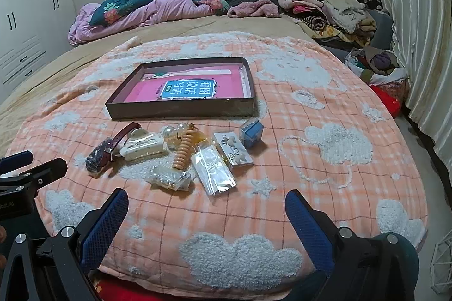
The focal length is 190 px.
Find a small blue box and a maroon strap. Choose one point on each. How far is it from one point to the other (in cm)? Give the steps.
Small blue box: pixel (251, 131), depth ≈ 28.0 cm
Maroon strap: pixel (107, 158), depth ≈ 29.2 cm
Offset across the image ≈ 23.5 cm
Depth offset = 29.2 - 28.0 = 1.2 cm
Straight-line distance = √(offset across the image² + depth offset²) = √(23.5² + 1.2²) = 23.5 cm
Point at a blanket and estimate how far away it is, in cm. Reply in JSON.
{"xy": [179, 6], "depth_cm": 132.5}
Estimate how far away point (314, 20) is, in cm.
122.1
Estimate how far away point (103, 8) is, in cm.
119.9
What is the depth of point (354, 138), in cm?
29.1
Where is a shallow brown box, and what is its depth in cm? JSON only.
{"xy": [205, 107], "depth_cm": 35.2}
